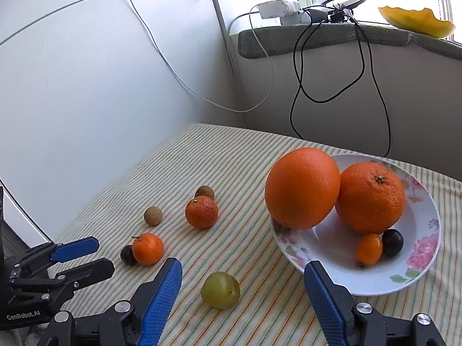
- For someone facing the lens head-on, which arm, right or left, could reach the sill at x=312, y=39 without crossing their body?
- Left
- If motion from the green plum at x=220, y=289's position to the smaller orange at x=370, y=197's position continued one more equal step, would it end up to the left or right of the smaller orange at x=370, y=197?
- Right
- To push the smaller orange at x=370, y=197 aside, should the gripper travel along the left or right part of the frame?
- Right
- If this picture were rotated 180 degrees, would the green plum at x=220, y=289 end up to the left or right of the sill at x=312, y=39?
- Right
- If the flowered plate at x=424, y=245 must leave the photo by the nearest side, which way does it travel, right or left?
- Right
